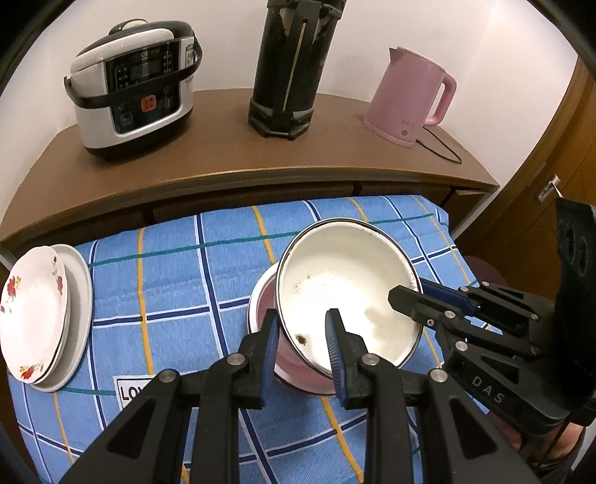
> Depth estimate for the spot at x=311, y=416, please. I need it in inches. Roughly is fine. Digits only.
7
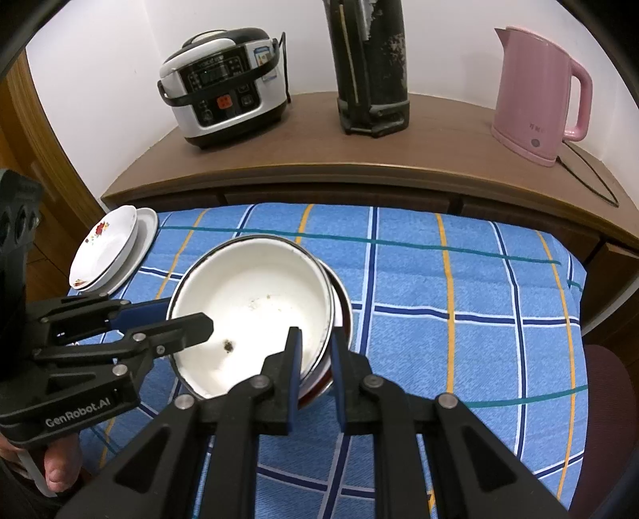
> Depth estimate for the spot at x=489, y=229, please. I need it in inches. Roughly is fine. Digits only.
9
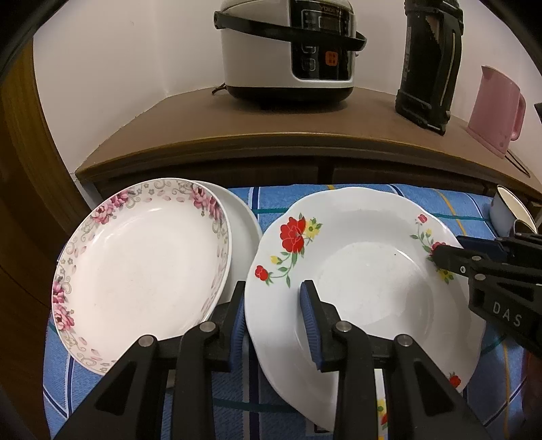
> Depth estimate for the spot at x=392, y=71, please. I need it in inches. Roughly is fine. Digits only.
15
